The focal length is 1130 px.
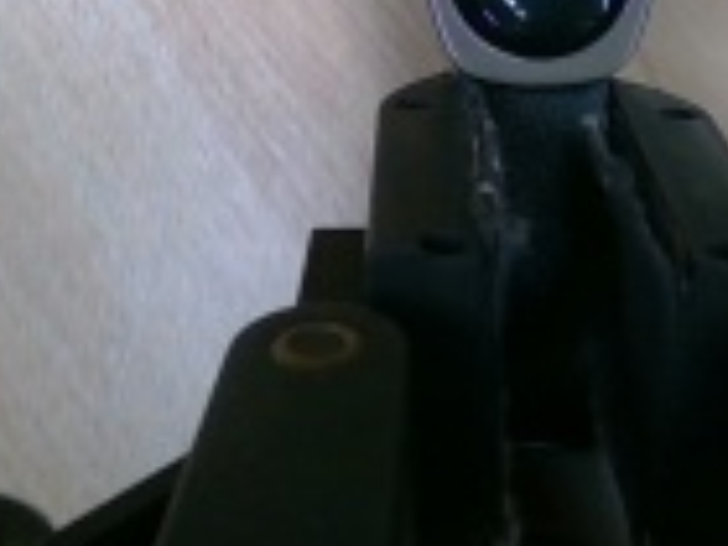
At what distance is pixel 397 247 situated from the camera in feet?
0.26

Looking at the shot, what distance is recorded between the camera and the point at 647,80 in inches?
4.59

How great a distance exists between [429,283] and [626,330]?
0.02 m

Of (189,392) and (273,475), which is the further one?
(189,392)

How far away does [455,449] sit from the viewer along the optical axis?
79 millimetres

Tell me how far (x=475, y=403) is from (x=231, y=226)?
0.177 ft

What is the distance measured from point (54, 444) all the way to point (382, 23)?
6.1 centimetres

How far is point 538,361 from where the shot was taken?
9.2 centimetres

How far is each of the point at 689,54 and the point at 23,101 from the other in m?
0.07

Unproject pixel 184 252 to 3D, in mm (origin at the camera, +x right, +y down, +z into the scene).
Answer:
(-19, -3, 127)

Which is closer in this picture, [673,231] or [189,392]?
[673,231]

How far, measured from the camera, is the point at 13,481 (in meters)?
0.14

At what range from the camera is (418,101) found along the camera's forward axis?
11.8 cm

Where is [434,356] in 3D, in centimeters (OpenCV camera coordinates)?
(0.5, 0.6, 7.8)

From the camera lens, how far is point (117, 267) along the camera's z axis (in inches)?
5.05

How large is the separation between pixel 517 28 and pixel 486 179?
0.01 m

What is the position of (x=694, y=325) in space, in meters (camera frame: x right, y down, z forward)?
(0.022, 0.003, 0.076)

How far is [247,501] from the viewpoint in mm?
62

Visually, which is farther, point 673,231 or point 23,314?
point 23,314

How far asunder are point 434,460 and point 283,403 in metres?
0.01

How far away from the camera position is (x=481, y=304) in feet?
0.26
